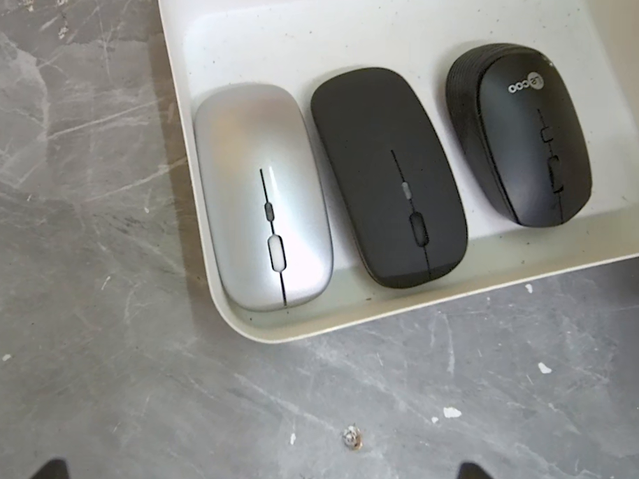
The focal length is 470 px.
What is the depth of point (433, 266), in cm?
22.6
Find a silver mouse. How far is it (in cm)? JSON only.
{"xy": [258, 163], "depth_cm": 22.6}
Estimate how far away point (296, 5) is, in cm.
27.6
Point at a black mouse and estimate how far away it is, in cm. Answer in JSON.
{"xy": [379, 138], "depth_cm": 23.6}
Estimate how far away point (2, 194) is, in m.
0.238
